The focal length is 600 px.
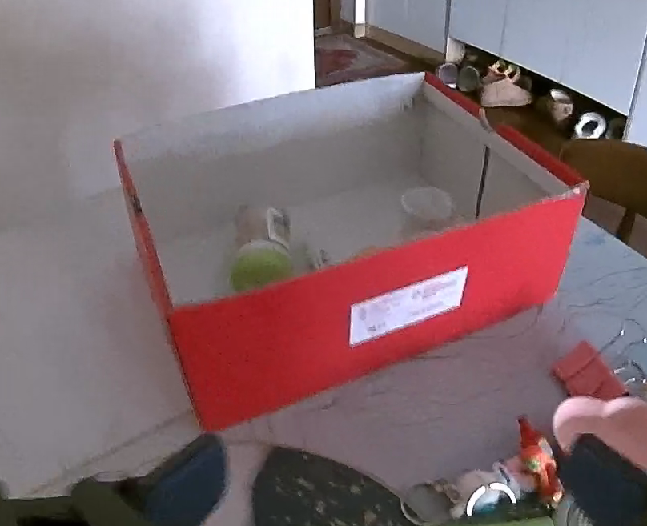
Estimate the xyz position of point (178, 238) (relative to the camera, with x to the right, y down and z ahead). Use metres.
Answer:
(-0.119, -0.021, 0.484)

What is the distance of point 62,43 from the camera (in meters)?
0.993

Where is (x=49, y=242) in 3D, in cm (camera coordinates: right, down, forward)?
(-24.8, -2.1, 50.2)

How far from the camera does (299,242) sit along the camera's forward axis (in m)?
0.478

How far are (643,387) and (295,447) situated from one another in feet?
0.699

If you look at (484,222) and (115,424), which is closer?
(484,222)

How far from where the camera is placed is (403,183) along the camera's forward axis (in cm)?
53.7

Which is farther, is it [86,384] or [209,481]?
[86,384]

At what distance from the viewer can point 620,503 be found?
0.322ft

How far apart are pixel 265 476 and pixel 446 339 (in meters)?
0.148

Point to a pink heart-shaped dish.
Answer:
(608, 433)

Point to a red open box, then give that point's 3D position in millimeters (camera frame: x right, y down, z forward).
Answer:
(372, 317), at (27, 30, 335)

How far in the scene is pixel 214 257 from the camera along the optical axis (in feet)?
1.539

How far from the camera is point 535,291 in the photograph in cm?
39.8

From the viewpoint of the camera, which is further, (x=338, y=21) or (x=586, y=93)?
(x=338, y=21)

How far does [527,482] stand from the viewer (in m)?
0.288

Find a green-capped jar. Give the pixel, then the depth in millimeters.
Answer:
[260, 253], 400 millimeters

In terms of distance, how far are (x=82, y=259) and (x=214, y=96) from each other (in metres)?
0.845

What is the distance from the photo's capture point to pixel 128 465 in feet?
1.072

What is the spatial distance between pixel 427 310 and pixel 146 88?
0.978 meters

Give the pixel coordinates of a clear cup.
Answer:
(427,209)
